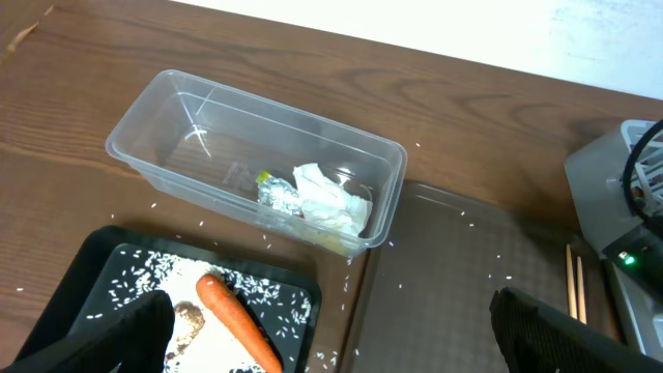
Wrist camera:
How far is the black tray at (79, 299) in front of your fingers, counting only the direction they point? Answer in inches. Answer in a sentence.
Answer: The gripper's remaining advance to be level with the black tray at (79, 299) is 8.0 in.
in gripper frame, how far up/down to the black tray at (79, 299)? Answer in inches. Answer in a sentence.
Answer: The up/down move of the end effector in its own frame that lines it up with the black tray at (79, 299) is 8.0 in down.
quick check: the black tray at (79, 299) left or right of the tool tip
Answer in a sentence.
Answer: Relative to the end effector, the black tray at (79, 299) falls on the left.
